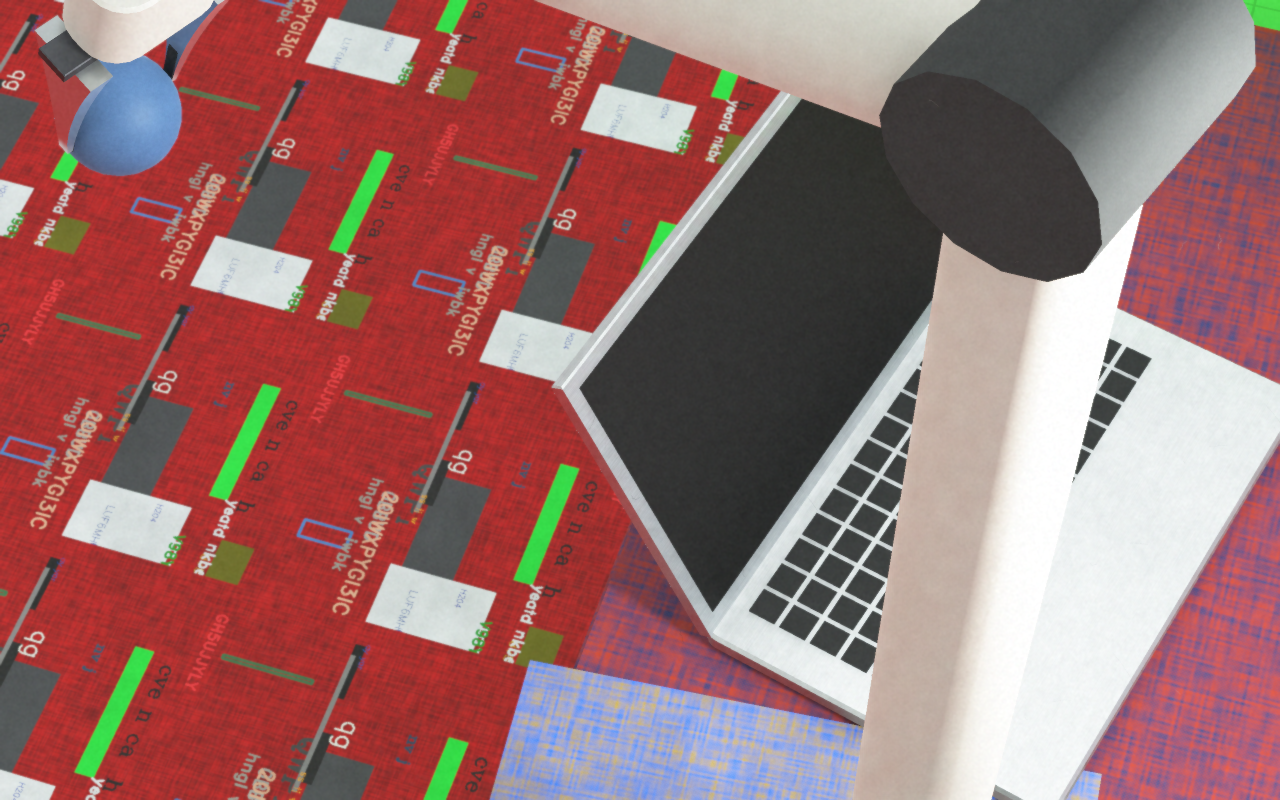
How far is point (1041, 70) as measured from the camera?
0.802 meters

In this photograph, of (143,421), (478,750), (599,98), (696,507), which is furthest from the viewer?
(599,98)

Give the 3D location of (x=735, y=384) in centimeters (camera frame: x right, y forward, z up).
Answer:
(5.1, 153.8, 0.8)

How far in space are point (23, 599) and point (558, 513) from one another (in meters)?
0.472

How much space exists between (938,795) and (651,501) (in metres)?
0.355

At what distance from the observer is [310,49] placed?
285.5 cm

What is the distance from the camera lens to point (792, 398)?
157.6cm

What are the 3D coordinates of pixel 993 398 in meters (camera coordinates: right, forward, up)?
(0.115, 0.935, 0.000)

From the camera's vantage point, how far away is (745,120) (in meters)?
2.795

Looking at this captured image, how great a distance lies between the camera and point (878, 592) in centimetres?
156.3

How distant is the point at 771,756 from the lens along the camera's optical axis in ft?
4.992

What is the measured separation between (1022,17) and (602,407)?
667mm

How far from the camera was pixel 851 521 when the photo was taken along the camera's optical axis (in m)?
1.587

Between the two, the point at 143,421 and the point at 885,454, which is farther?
the point at 143,421

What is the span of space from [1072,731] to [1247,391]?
245mm

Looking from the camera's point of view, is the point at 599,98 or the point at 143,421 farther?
the point at 599,98

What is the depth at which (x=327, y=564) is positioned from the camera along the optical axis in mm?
2520
